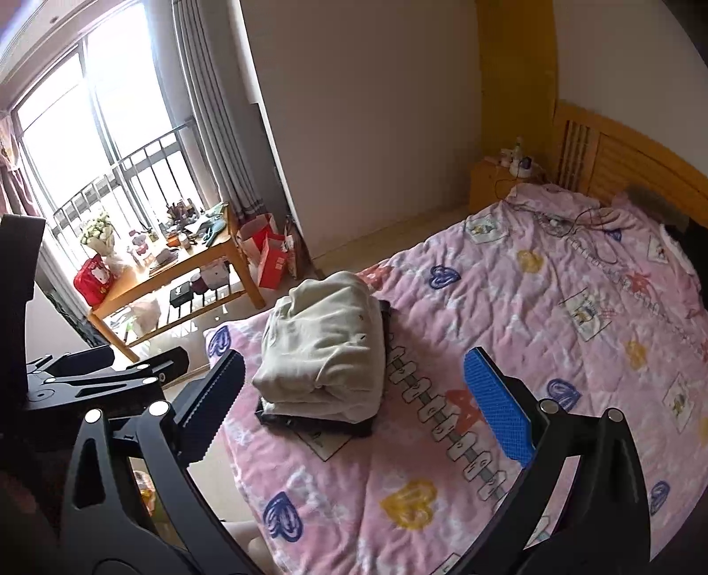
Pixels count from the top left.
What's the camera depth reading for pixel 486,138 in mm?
1740
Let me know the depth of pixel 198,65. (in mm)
1035
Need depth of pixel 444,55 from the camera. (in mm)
1244
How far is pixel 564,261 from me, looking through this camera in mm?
833
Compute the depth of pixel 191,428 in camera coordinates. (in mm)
71
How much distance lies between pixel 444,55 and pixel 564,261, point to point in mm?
1439
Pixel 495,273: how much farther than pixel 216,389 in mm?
762
